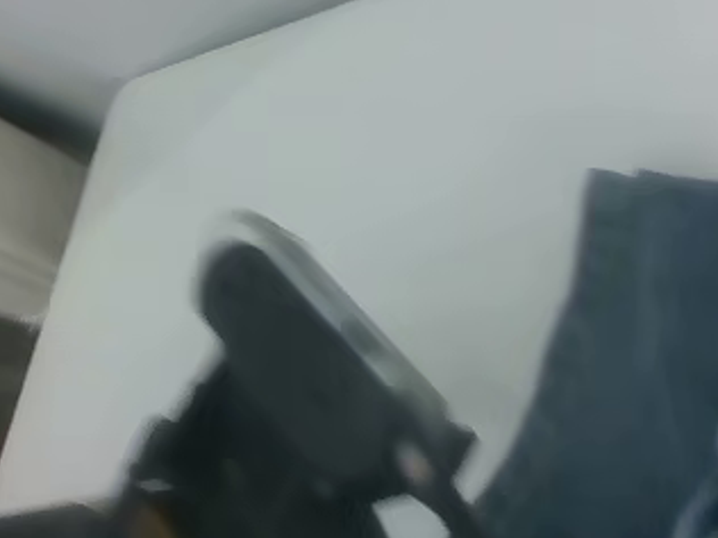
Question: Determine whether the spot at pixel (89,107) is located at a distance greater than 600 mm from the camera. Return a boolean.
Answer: true

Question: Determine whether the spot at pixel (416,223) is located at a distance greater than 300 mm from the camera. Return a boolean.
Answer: true

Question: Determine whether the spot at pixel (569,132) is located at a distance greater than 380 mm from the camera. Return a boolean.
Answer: true

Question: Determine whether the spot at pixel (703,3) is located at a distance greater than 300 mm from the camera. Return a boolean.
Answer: true

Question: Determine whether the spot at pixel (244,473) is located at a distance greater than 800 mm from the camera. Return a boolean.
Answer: false

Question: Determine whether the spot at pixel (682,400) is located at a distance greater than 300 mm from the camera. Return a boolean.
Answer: true

